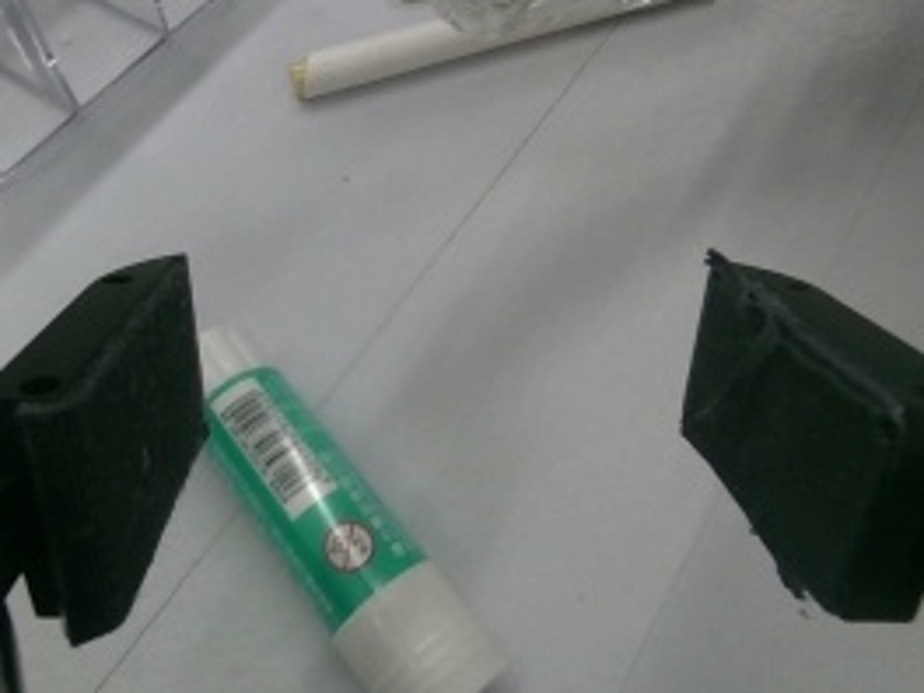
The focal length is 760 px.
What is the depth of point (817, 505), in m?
0.09
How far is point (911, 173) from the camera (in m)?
0.22
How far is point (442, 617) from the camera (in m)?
0.14
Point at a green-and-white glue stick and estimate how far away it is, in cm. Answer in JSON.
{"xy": [425, 656], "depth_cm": 14.1}
